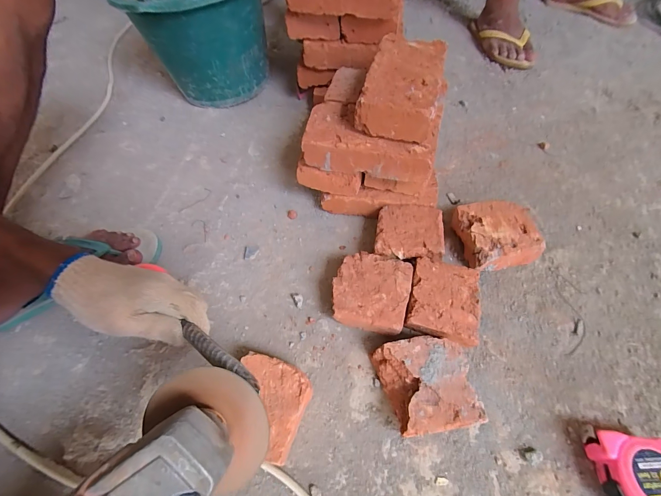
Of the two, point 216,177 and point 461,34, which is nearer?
point 216,177

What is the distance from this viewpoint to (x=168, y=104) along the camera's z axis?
29.57 inches

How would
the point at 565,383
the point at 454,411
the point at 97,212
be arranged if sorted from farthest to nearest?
the point at 97,212
the point at 565,383
the point at 454,411

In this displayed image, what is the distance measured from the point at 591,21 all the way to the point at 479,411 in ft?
3.307

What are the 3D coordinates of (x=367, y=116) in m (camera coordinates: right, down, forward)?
(0.049, -0.173, 0.422)

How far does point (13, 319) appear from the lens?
0.476m

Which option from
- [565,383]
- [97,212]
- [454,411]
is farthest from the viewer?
[97,212]

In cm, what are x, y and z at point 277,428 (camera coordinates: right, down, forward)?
(-6.0, 20.2, 36.0)

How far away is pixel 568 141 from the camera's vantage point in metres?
0.624

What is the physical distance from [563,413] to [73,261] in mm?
586

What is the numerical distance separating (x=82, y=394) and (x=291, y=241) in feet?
1.167

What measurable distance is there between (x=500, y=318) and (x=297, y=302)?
0.296m

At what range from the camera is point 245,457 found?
0.761 feet

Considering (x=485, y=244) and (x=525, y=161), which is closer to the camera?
(x=485, y=244)

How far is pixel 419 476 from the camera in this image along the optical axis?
37.3cm

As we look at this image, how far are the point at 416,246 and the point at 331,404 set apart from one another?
0.246 metres

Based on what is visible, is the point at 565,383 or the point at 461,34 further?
the point at 461,34

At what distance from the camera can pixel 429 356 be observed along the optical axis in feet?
1.290

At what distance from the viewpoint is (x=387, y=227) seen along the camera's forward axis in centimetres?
49.3

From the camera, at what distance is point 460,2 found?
2.889 ft

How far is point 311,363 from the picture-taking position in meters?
0.443

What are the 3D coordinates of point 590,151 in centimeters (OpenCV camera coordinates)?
(49.5, -18.4, 61.2)

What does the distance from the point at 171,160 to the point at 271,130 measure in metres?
0.213
